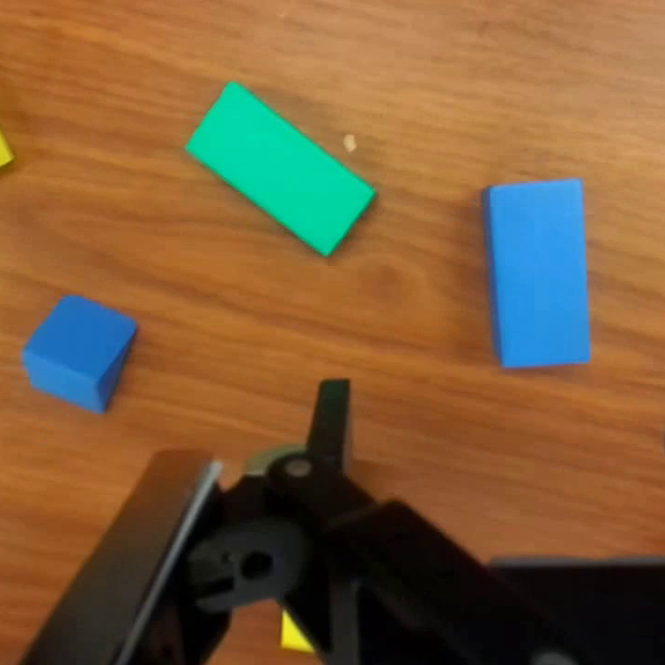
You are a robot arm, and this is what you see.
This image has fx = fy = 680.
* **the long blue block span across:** 31 millimetres
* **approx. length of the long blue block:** 60 millimetres
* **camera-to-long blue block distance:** 218 millimetres
